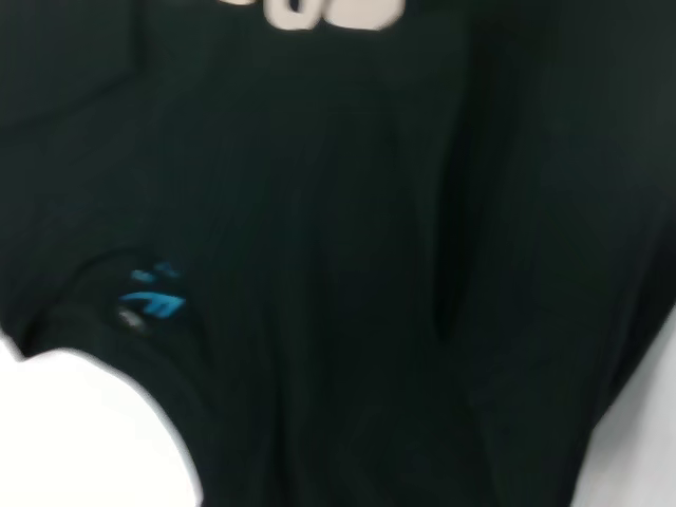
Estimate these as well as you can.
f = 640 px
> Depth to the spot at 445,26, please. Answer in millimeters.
approximately 245 mm
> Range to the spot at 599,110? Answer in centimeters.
approximately 21.3 cm
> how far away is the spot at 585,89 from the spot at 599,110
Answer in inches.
approximately 0.4 in
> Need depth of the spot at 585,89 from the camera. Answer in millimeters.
approximately 215 mm
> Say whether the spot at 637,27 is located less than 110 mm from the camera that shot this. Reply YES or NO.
NO
